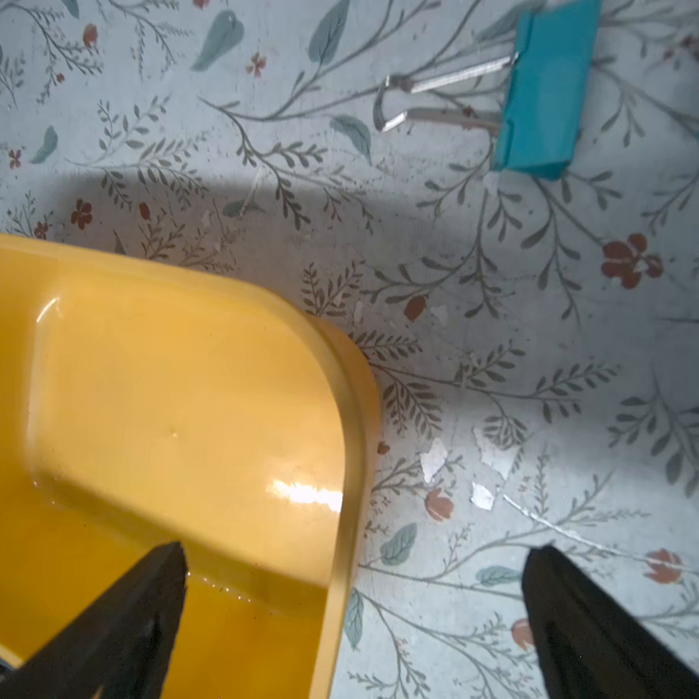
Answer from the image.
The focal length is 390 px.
How far away is the teal binder clip at column 536, row 127 from the hand's fingertips? Reply in plain English.
Distance is 14.3 cm.
